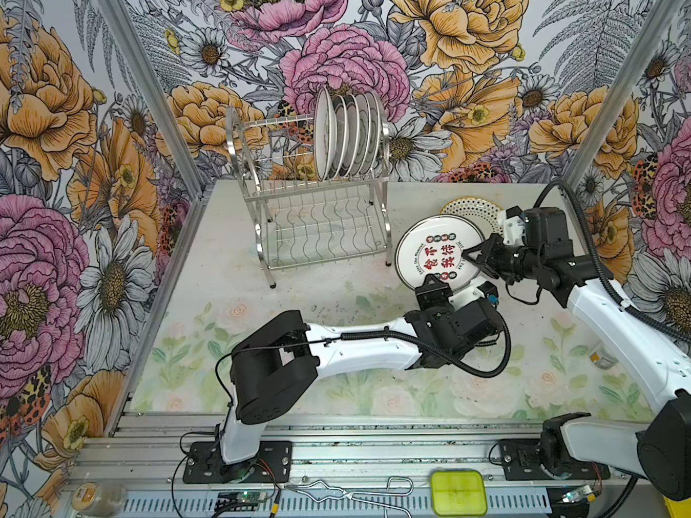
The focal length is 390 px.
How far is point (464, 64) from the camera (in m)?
0.97
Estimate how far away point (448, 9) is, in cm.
87.9
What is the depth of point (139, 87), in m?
0.96
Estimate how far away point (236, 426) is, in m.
0.55
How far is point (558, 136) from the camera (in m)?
1.15
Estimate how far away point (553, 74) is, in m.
0.99
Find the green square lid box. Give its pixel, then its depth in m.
(455, 493), 0.705 m
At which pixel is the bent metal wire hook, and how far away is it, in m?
(318, 490), 0.727 m
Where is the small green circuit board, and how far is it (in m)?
(235, 497), 0.720 m
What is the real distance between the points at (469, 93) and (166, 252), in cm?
94.7
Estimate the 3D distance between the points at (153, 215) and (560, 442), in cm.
104.7
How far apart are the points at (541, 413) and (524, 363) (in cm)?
10.4
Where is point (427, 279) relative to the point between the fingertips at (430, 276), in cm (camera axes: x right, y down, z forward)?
-0.8, 0.5, -1.8
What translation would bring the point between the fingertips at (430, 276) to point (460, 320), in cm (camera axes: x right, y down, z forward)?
1.6, 4.2, -20.4
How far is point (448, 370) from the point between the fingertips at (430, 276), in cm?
23.0
